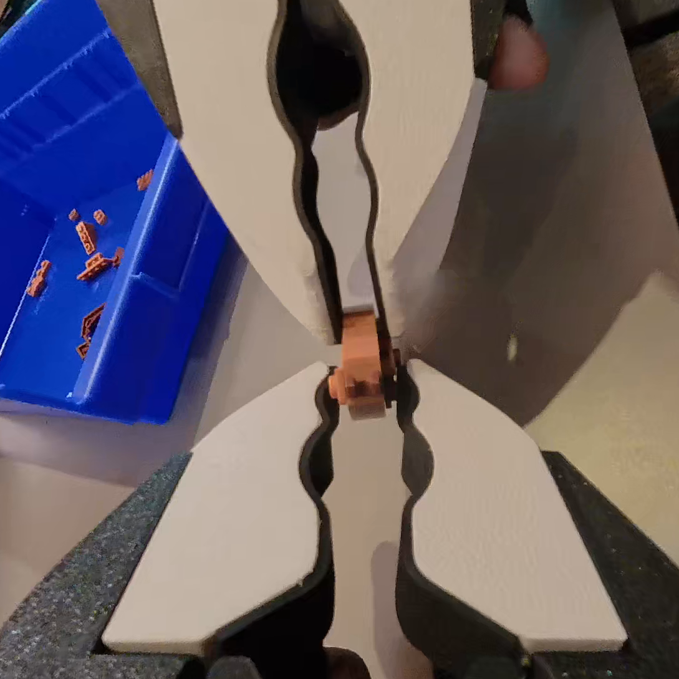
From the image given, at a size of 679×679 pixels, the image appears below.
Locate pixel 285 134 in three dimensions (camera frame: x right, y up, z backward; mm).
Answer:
(-10, 41, -114)

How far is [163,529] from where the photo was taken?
77 mm

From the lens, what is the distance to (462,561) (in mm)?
68

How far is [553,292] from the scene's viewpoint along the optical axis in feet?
0.526

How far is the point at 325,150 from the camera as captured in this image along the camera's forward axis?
273mm

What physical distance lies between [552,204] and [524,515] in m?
0.131

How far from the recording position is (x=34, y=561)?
0.919 ft

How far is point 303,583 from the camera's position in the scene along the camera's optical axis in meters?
0.067

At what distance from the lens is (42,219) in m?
0.475

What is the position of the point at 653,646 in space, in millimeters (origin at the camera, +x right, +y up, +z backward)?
(39, -38, -55)

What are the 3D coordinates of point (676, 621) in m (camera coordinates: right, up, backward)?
(0.044, -0.037, -0.058)

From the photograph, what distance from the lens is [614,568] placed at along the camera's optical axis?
0.216ft

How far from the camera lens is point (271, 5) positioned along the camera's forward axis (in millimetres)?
112
